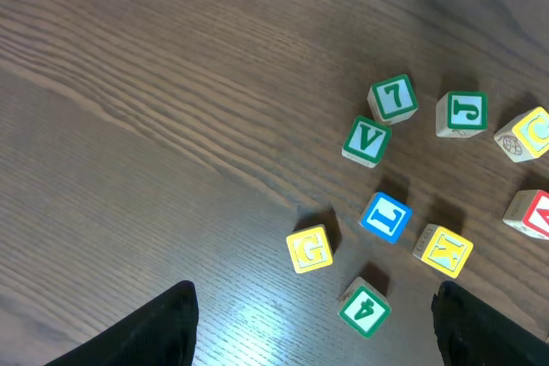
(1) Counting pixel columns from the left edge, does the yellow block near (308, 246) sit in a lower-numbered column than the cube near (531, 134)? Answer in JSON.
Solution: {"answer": "yes"}
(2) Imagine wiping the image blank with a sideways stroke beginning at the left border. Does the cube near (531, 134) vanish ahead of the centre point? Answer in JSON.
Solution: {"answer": "no"}
